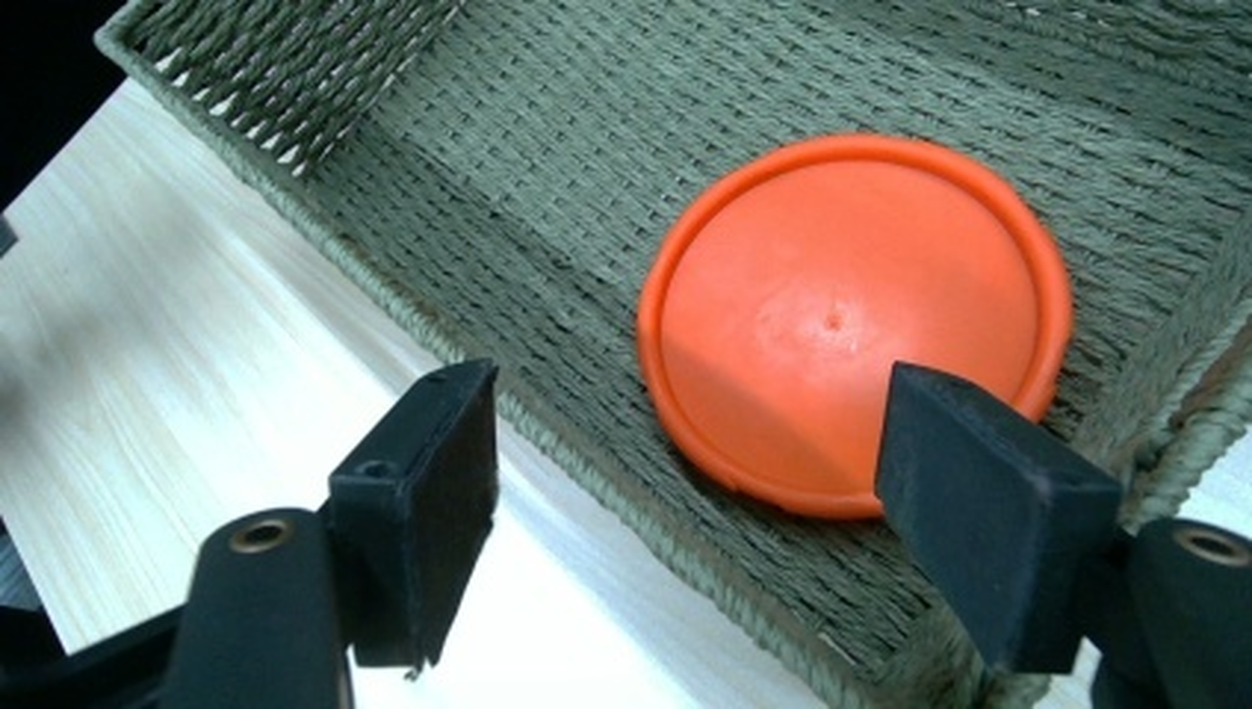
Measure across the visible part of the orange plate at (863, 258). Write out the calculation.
Real size ≈ 14.8 cm
Edges: (665, 429), (1026, 209)
Apparent size = √((1026 − 665)² + (429 − 209)²) = 423 px
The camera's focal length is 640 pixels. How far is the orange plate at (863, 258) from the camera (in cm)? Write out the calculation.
Depth = focal length × real size / apparent size = 640 × 14.8 / 423 = 22.4 cm
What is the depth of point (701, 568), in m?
0.128
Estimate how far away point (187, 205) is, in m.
0.408
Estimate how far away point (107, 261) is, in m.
0.415
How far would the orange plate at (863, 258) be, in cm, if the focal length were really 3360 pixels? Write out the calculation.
Depth = focal length × real size / apparent size = 3360 × 14.8 / 423 = 117.6 cm
